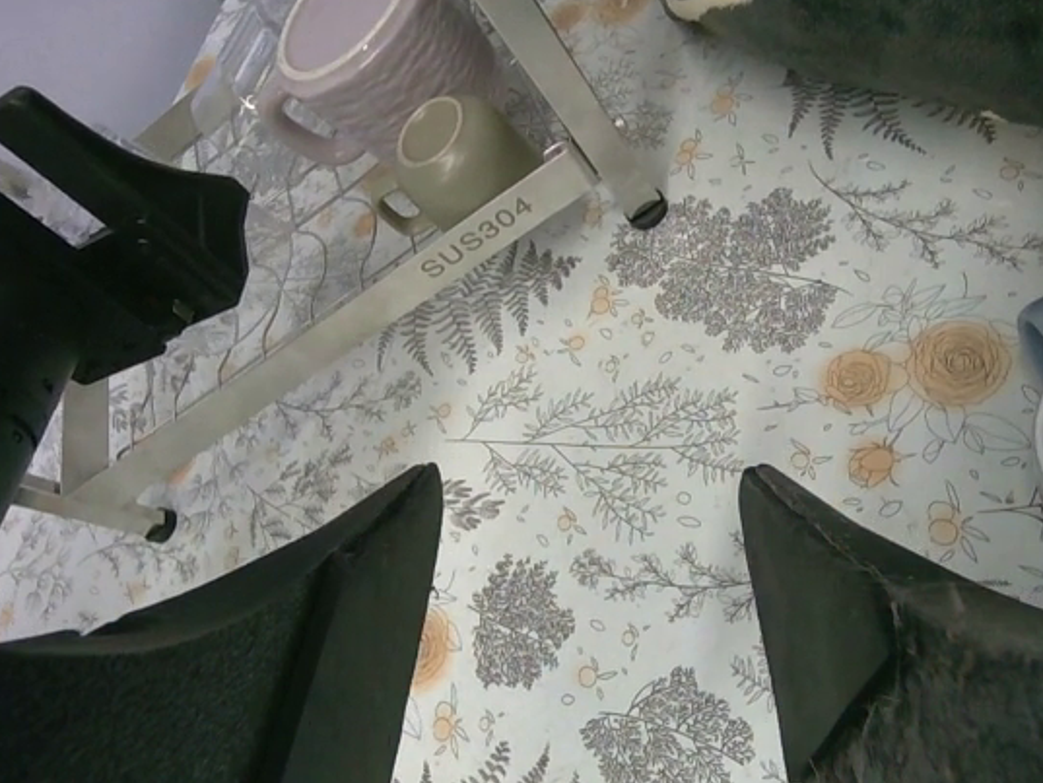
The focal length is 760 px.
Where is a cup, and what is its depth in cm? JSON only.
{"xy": [461, 156], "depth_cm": 35.1}
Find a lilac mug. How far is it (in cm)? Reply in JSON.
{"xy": [379, 39], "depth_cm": 35.3}
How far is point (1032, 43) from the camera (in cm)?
22.7
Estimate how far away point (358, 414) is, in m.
0.464
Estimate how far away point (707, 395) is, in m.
0.364
